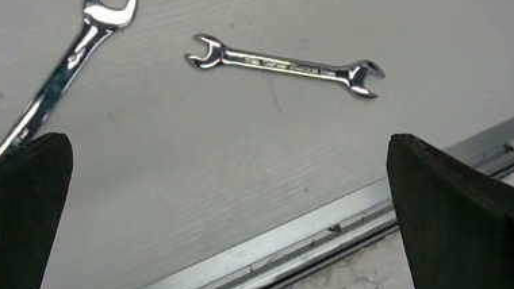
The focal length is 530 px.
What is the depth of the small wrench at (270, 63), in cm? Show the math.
True size ≈ 12.2 cm
Endpoints: (206, 53), (365, 79)
Size in the image = √((365 - 206)² + (79 - 53)²) = 161 px
Distance = focal length × true size / size in the image = 530 × 12.2 / 161 = 40.2 cm
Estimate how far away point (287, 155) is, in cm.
37.4
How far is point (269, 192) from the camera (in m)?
0.367
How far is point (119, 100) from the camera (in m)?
0.344
